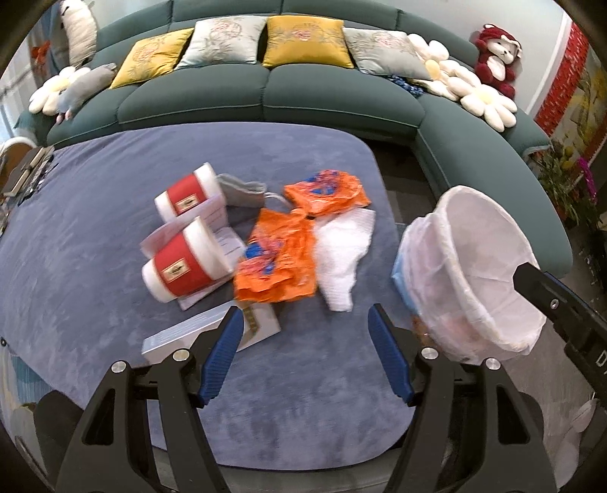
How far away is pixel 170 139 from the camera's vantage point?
0.419 meters

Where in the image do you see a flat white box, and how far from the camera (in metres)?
[183, 332], 0.194 metres

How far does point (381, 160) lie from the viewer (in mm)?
1185

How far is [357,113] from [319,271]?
828 mm

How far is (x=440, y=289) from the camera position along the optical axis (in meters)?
0.232

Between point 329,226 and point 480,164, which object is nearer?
point 329,226

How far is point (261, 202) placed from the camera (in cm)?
31.4

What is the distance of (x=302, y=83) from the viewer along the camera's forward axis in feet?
2.581

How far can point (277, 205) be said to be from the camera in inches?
13.65

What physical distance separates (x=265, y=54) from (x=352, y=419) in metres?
1.372

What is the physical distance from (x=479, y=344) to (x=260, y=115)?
1006 millimetres

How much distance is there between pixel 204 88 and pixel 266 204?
2.626ft

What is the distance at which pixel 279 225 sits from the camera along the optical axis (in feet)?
1.012

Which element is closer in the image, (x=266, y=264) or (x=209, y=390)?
(x=209, y=390)

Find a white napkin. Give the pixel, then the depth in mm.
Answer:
(341,254), 298 mm

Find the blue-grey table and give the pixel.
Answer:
(95, 235)

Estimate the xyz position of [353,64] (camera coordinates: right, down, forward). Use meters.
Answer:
(0.254, -0.938, 0.919)

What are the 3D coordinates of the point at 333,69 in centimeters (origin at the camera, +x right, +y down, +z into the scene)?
(13.5, -82.3, 85.9)

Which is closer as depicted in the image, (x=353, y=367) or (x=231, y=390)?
(x=231, y=390)

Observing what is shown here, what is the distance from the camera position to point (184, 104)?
0.747 meters

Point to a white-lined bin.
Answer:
[478,273]
